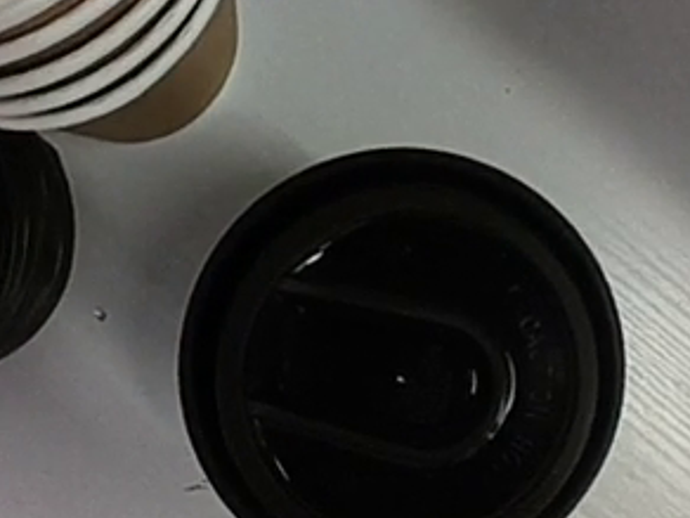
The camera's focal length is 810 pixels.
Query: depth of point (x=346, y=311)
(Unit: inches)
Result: 5.8 inches
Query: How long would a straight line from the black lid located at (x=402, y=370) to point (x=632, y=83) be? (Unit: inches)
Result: 6.0 inches
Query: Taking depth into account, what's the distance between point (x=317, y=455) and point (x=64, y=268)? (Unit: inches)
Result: 5.3 inches
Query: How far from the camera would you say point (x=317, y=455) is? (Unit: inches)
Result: 5.7 inches
